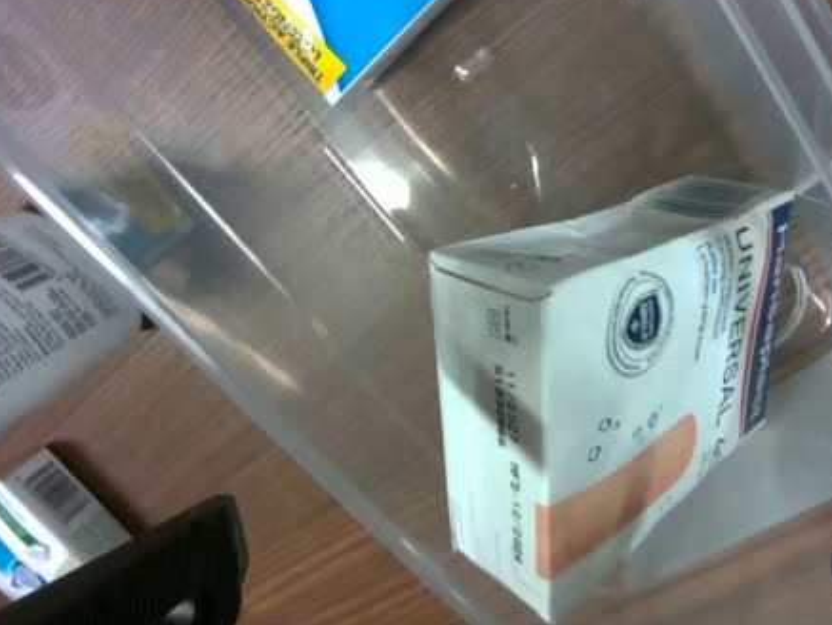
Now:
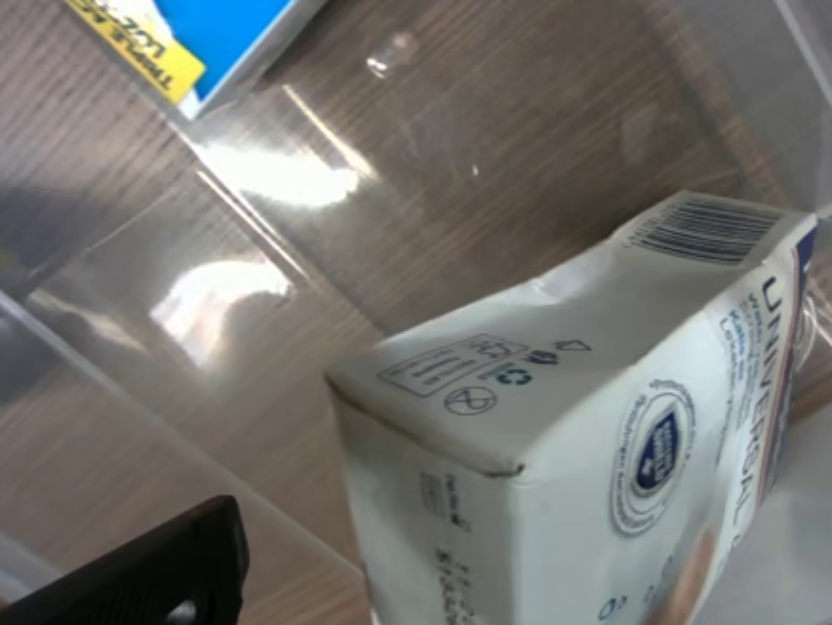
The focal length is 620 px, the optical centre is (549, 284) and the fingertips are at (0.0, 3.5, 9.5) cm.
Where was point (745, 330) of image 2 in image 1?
[718, 257]
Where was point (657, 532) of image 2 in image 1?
[644, 383]
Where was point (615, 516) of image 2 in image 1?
[611, 353]
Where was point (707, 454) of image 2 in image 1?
[686, 343]
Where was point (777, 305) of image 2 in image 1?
[749, 248]
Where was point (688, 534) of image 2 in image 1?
[672, 403]
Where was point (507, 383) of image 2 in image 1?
[544, 261]
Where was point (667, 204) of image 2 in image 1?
[677, 182]
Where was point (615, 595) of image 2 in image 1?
[610, 416]
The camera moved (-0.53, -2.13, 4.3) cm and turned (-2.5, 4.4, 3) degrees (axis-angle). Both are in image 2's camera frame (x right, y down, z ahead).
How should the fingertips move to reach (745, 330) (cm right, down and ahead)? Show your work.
Match in image 1: (718, 257)
Lens distortion: small
With the camera's turn undone = (718, 257) rotated by (2.5, -4.4, -3) degrees = (666, 223)
Parallax in y = 223 - 330 = -107 px
Pixels from centre = 223 - 284 = -61 px
Depth = (focal length * move down - pixels from centre * move ahead) / parallax = (620 * (-2.13) - (-61) * 4.3) / (-107) = (-1320.6 - (-262.3)) / (-107) = -1058.3 / (-107) = 9.9 cm
Right of the camera = (x - centre x) * depth / focal length = (745 - 549) * 9.9 / 620 = 3.1 cm
Down from the camera = (y - centre y) * depth / focal length = (330 - 284) * 9.9 / 620 = 0.7 cm
Offset = (right, down, depth) - fingertips = (3.1, 0.7, 9.9) - (0.0, 3.5, 9.5) = (3.1, -2.8, 0.4) cm
Between the fingers? no
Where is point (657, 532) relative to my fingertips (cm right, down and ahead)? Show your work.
Match in image 1: (644, 383)
Lens distortion: small
With the camera's turn undone = (644, 383) rotated by (2.5, -4.4, -3) degrees = (600, 351)
Parallax in y = 351 - 532 = -181 px
Pixels from centre = 351 - 284 = 67 px
Depth = (focal length * move down - pixels from centre * move ahead) / parallax = (620 * (-2.13) - 67 * 4.3) / (-181) = (-1320.6 - 288.1) / (-181) = -1608.7 / (-181) = 8.9 cm
Right of the camera = (x - centre x) * depth / focal length = (657 - 549) * 8.9 / 620 = 1.6 cm
Down from the camera = (y - centre y) * depth / focal length = (532 - 284) * 8.9 / 620 = 3.6 cm
Offset = (right, down, depth) - fingertips = (1.6, 3.6, 8.9) - (0.0, 3.5, 9.5) = (1.6, 0.1, -0.6) cm
Between the fingers? yes
